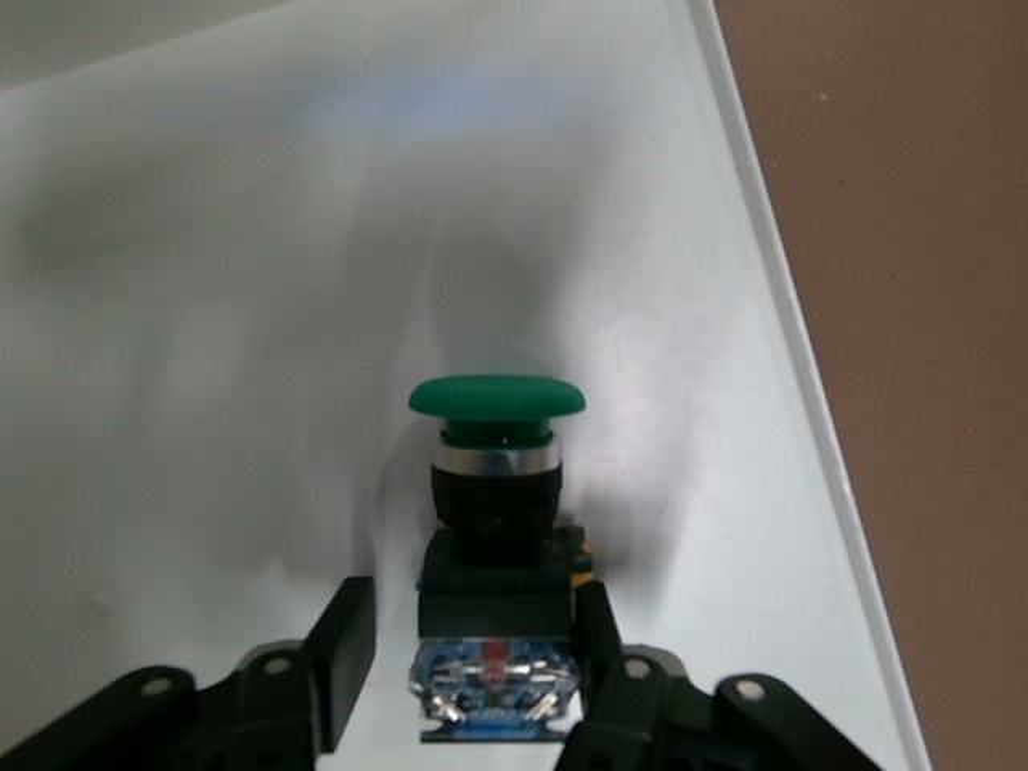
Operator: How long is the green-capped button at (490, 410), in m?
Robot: 0.037 m
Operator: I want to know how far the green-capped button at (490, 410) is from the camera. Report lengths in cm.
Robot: 13.8 cm
